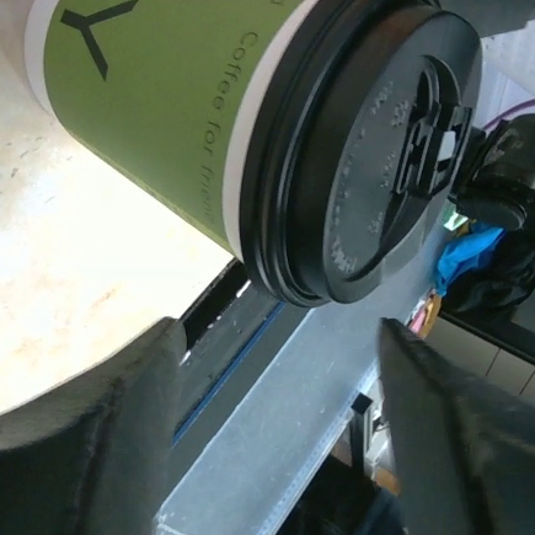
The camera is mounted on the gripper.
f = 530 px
Compute the depth of the black lid in camera coordinates. Give it in centimetres. Format: JSON
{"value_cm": 11.2}

In order to align with the black lid, should the arm translate left or right? Format: JSON
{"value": "right"}

